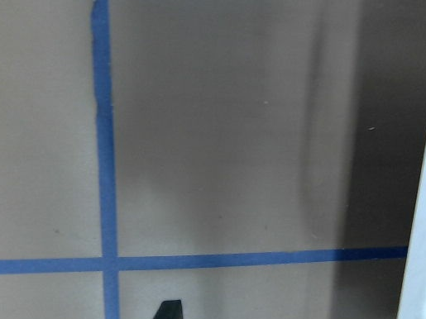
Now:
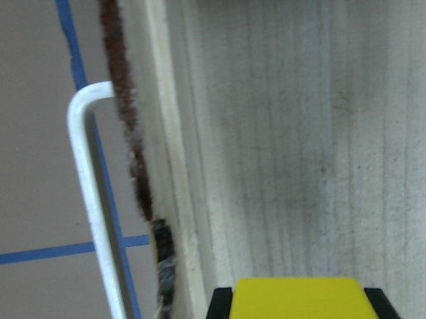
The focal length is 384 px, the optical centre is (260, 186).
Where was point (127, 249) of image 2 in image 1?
[119, 274]
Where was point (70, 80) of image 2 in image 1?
[91, 33]
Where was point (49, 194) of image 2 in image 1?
[23, 184]
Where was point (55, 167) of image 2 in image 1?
[42, 148]
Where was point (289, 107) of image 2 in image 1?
out of view
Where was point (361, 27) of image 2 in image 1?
out of view
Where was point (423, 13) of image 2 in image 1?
out of view
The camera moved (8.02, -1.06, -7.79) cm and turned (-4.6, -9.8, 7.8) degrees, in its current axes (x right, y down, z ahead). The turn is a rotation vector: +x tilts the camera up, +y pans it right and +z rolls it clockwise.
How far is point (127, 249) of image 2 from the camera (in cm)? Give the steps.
Same point in image 1: (119, 274)
Lens distortion: small
Corrected for the turn = (119, 274) rotated by (4.6, 9.8, -7.8) degrees = (201, 252)
Shift in x = 201 - 127 = 74 px
Pixels from centre = 201 - 260 = -59 px
Depth = (focal length * move right - pixels from centre * move ahead) / shift = (384 * 8.02 - (-59) * (-7.79)) / 74 = (3079.68 - 459.61) / 74 = 2620.07 / 74 = 35.4 cm
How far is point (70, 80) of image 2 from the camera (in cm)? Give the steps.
Same point in image 1: (91, 33)
Lens distortion: small
Corrected for the turn = (91, 33) rotated by (4.6, 9.8, -7.8) degrees = (140, 27)
Shift in x = 140 - 70 = 70 px
Pixels from centre = 140 - 260 = -120 px
Depth = (focal length * move right - pixels from centre * move ahead) / shift = (384 * 8.02 - (-120) * (-7.79)) / 70 = (3079.68 - 934.8) / 70 = 2144.88 / 70 = 30.6 cm
